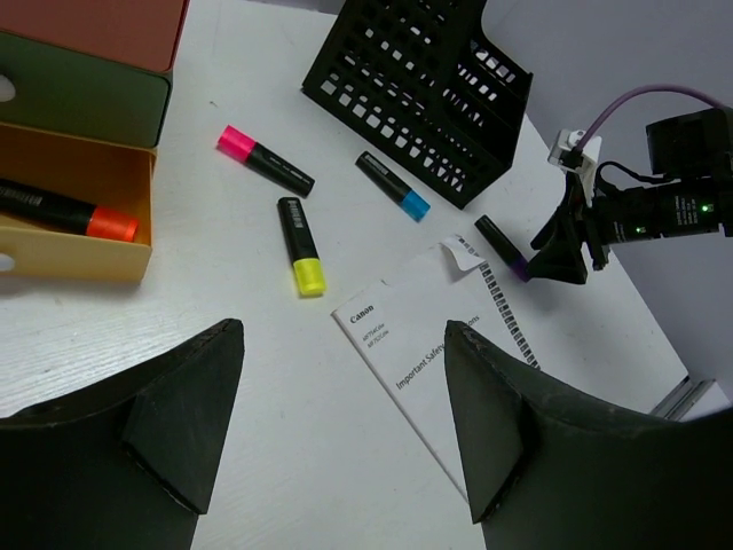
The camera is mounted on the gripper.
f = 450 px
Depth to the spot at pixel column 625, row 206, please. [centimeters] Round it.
I'd estimate 47 cm.
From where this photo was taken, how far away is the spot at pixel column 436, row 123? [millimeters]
It's 522 mm away.
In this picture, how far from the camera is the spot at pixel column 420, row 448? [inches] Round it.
It's 17 in away.
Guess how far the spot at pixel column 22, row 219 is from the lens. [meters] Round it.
Depth: 0.34 m.
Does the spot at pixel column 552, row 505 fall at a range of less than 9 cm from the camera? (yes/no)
yes
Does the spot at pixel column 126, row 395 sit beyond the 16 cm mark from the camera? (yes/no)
no
